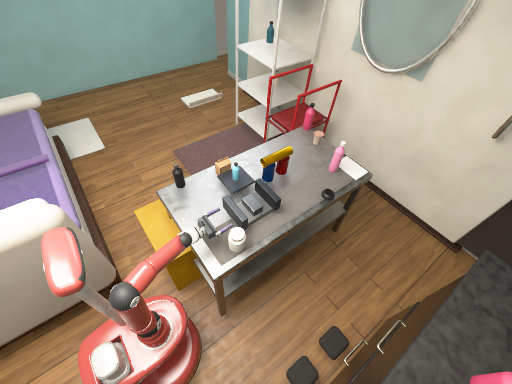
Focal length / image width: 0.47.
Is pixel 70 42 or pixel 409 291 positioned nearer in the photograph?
pixel 409 291

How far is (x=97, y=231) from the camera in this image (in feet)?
6.606

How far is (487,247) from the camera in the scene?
2076 mm

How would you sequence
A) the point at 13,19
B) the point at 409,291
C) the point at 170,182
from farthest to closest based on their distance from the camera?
the point at 13,19 → the point at 170,182 → the point at 409,291

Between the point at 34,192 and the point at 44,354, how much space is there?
105.4 cm

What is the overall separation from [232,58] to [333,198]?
3.277 m

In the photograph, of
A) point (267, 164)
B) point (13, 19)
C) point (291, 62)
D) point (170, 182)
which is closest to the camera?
point (267, 164)

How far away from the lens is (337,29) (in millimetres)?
2278

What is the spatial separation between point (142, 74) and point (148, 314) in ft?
13.035

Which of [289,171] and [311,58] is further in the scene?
[311,58]

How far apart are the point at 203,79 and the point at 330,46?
2312 millimetres

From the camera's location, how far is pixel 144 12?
347.6cm

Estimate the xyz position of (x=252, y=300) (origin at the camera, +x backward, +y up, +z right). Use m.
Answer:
(-1.910, -0.819, -0.026)

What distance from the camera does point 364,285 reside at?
2.035 m

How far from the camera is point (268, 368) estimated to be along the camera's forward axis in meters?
1.642

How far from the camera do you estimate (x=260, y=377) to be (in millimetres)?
1609

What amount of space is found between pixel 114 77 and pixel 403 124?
3892 millimetres

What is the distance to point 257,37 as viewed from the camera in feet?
10.350

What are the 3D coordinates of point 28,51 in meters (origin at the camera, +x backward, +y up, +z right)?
(-3.028, 1.682, -2.723)

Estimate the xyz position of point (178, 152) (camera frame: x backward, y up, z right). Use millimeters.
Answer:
(-2884, 450, -883)

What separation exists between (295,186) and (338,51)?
61.14 inches

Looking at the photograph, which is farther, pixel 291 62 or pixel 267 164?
pixel 291 62

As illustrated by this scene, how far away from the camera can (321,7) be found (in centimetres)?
231.0
